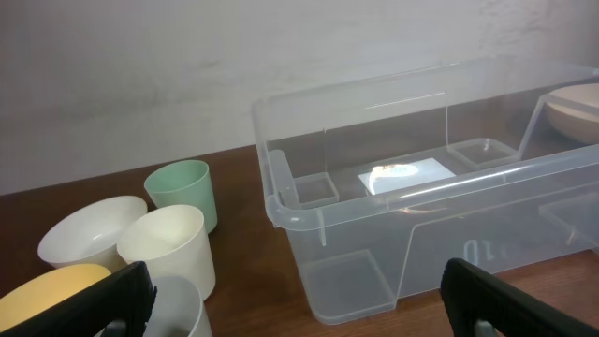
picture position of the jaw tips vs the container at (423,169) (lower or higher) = lower
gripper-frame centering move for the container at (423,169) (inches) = right 7.1, down 4.9
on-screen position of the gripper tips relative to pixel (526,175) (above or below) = below
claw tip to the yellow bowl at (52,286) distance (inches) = 12.9
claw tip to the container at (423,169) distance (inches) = 15.6
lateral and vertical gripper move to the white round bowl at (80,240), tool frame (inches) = left 11.5, down 7.3
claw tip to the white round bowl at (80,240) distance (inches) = 16.7
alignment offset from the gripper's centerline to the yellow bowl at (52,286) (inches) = left 9.7, down 6.4
